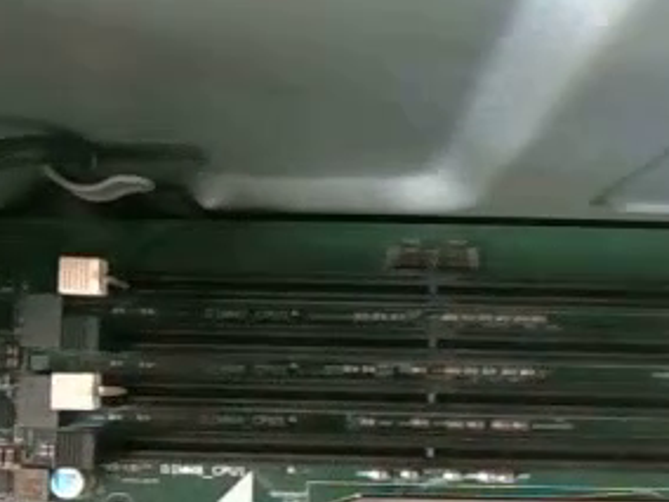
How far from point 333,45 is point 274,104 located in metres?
0.024

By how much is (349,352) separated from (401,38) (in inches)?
3.37

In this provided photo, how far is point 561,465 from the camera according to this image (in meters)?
0.175

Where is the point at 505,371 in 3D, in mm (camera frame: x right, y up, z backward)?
(32, -23, -177)

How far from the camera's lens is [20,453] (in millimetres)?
177

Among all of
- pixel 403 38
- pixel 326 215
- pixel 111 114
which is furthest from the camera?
pixel 326 215

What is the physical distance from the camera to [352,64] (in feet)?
0.373

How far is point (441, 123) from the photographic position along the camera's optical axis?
13.6 cm

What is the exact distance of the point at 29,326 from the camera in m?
0.175

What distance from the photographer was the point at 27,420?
0.172 meters

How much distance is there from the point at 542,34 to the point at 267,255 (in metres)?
0.092

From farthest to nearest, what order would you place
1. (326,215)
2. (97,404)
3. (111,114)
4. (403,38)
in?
(326,215) > (97,404) > (111,114) > (403,38)

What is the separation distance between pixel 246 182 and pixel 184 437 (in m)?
0.050

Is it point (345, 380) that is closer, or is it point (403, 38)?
point (403, 38)

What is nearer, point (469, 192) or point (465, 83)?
point (465, 83)

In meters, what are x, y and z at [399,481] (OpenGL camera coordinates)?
(0.012, -0.044, -0.176)

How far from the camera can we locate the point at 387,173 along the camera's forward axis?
6.59 inches

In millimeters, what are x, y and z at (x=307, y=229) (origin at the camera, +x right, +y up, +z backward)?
(-5, 4, -182)

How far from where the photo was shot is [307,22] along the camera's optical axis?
0.101m

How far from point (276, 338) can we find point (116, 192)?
0.041m

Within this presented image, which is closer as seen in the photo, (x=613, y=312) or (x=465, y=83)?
(x=465, y=83)

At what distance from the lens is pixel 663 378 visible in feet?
0.578
